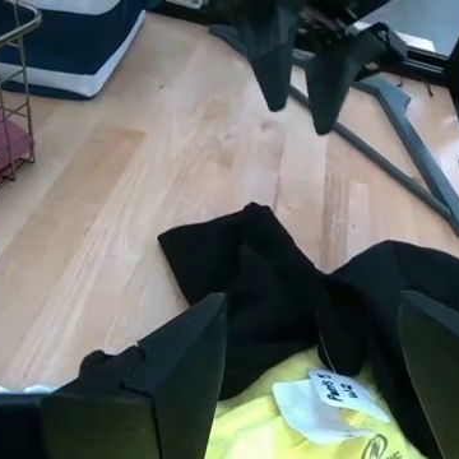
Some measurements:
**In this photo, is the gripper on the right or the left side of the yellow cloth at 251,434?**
right

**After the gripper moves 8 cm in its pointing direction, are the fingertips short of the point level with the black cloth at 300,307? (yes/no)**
yes

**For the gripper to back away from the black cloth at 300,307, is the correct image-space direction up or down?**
up

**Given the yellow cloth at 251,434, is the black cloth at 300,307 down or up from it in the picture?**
up

